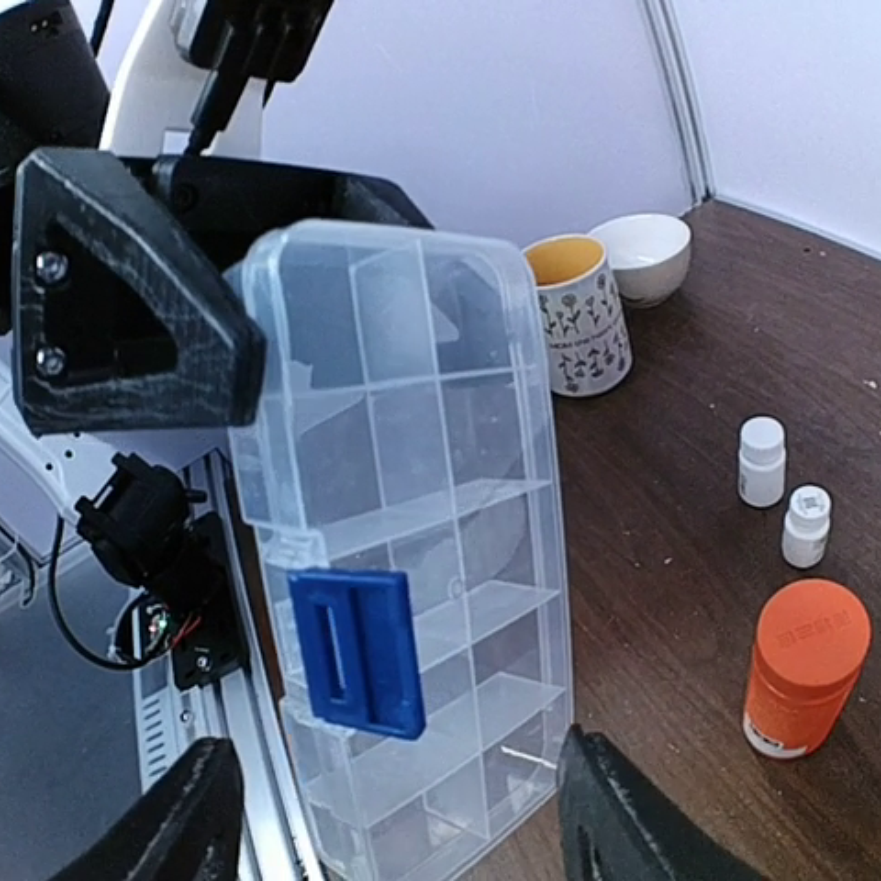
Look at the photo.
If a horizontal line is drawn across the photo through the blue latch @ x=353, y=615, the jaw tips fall below it.
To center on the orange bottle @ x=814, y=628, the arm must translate right.
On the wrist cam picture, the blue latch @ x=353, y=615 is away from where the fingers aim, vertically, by 3.0 cm up.
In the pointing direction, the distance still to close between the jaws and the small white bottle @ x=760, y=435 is 25.7 cm.
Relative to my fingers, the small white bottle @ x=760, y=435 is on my right.
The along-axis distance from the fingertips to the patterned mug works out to 41.5 cm.
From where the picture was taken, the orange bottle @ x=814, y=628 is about 20.9 cm away.
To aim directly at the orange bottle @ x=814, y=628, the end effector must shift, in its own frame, down.
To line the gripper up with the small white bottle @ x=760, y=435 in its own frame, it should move 23.4 cm right and 5.3 cm down.
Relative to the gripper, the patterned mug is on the right.
